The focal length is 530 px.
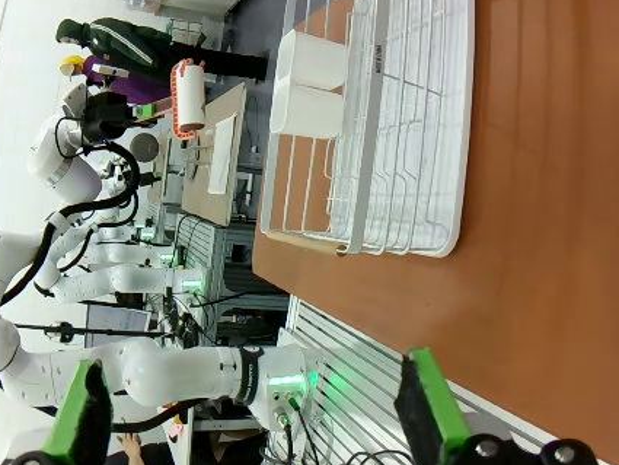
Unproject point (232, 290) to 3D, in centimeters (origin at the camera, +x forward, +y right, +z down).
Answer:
(215.6, -31.8, 24.1)

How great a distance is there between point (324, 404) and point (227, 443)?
1.46m

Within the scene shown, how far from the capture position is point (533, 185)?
1.689 ft

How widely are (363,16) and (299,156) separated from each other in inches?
15.52

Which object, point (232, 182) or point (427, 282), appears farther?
point (232, 182)

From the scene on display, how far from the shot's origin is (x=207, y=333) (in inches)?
80.89

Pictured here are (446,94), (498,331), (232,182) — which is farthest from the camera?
(232,182)

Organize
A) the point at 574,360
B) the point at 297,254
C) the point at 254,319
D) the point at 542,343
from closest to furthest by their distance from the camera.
the point at 574,360, the point at 542,343, the point at 297,254, the point at 254,319

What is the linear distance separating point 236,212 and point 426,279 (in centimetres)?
153.4

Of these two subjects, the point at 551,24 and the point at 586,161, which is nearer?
the point at 586,161

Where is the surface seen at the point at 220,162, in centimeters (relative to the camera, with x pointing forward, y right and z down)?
(218.4, -37.1, -29.5)

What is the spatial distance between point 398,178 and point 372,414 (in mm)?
422

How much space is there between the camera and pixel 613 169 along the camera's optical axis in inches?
16.47

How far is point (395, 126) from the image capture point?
77.6 cm

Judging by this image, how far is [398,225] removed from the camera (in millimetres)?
734

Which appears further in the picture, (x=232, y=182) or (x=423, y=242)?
(x=232, y=182)

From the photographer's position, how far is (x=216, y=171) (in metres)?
2.24

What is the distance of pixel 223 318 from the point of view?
2235 mm

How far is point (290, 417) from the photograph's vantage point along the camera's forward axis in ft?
3.59

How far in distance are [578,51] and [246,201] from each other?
1801 mm

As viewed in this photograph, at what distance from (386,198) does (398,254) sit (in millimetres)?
90

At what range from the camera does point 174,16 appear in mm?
4515

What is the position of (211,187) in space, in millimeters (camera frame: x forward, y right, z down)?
(2270, -424, -198)
